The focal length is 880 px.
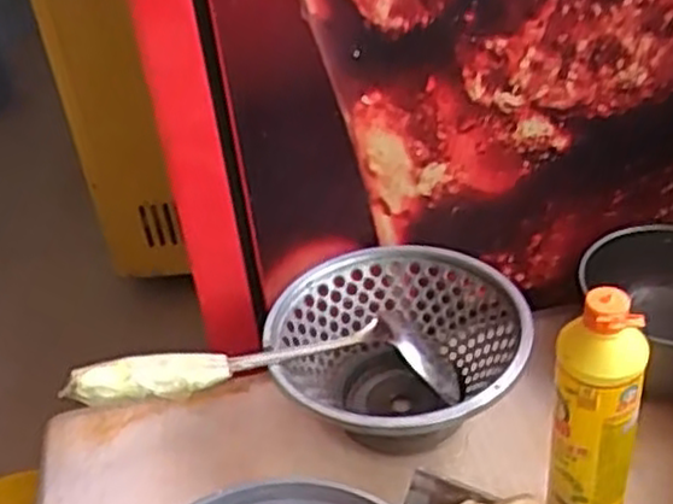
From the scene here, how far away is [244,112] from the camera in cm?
78.1

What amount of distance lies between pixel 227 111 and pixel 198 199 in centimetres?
15.6

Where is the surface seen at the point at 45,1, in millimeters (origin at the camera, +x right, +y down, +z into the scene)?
(-522, -450, 1603)

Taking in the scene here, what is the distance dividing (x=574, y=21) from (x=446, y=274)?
0.254 m

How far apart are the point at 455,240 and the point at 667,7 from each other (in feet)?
0.945

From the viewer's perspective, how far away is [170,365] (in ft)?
2.291

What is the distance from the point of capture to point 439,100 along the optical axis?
30.72 inches

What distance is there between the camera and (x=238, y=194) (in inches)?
32.14

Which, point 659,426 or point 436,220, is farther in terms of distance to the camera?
point 436,220

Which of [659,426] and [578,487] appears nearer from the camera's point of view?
[578,487]

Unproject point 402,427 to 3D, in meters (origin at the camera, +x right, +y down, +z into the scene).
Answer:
(0.050, 0.134, 0.667)

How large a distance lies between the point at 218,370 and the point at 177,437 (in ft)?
0.449

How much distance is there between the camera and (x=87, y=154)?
1710 millimetres

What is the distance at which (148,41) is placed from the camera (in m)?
0.794

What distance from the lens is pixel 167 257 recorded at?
1748 millimetres

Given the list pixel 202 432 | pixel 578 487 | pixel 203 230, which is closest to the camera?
pixel 578 487

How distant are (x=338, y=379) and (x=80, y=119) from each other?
3.443ft

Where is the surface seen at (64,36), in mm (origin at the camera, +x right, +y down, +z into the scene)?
(-490, -388, 1609)

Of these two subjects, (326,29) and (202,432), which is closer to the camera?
(326,29)

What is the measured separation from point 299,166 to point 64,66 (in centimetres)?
100.4

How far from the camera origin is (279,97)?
2.510ft

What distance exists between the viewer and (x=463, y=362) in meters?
0.807

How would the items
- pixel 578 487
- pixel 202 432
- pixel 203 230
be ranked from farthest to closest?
pixel 203 230, pixel 202 432, pixel 578 487
